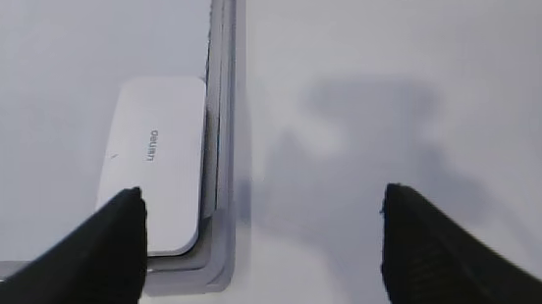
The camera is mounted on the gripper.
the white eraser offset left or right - 7 cm to the left.
